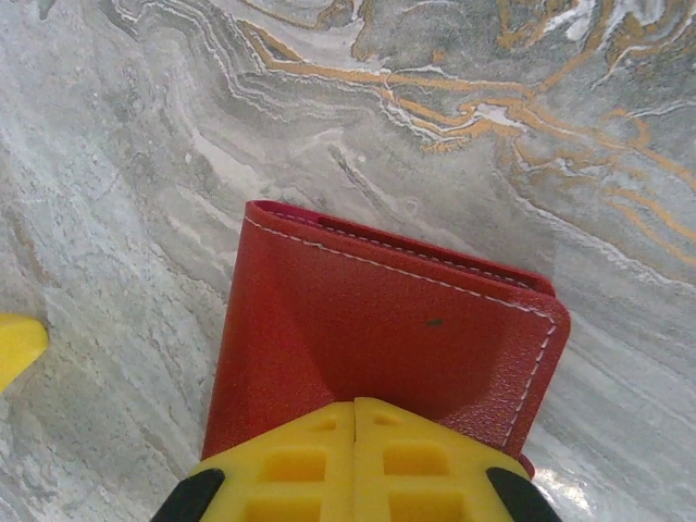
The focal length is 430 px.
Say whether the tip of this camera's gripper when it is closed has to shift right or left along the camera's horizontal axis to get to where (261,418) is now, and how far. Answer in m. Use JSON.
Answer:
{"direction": "left", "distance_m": 0.023}

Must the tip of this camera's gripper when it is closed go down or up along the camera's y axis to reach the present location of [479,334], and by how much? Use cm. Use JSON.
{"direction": "up", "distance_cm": 2.1}

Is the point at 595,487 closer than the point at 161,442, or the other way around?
the point at 595,487

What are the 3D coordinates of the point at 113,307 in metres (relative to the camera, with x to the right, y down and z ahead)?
(-0.079, 0.015, 0.142)

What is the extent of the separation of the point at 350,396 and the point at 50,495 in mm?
152

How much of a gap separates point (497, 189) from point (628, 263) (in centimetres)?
3.1

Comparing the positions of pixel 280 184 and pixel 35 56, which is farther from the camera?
pixel 35 56

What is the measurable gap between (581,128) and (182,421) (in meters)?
0.139

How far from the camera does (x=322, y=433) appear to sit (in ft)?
0.250

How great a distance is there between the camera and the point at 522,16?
0.290ft

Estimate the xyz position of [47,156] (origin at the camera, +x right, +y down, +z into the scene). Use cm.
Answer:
(-10.4, -3.6, 14.4)

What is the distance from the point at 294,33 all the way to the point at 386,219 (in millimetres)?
53

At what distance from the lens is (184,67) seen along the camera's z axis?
0.120 meters

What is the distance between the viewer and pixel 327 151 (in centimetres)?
10.8

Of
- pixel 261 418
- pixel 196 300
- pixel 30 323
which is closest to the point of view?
pixel 261 418

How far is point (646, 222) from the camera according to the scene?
0.085 meters

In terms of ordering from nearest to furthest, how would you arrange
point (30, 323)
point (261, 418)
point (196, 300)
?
point (261, 418), point (196, 300), point (30, 323)

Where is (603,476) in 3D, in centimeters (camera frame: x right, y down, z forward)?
(5.7, 4.8, 9.4)

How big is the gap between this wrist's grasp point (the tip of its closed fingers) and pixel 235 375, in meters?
0.033

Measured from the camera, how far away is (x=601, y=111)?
8.6cm

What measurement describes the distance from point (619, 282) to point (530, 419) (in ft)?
0.113

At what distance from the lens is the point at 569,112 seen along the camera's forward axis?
0.088 meters

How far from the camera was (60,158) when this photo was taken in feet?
0.465

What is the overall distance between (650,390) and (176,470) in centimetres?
13.9

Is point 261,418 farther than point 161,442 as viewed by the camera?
No

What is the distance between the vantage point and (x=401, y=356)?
3.52 inches

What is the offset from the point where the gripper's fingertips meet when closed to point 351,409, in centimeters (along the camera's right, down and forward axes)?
(-0.1, -0.5, -0.7)
